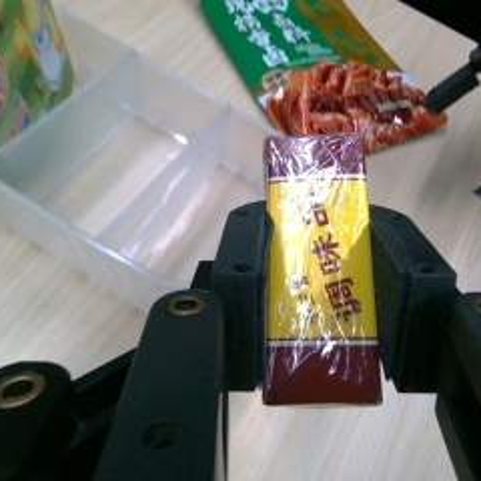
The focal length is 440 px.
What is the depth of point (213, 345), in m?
0.066
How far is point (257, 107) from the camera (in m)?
0.368
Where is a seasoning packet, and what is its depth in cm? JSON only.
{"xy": [323, 369], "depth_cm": 9.6}
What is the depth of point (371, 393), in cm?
9.5
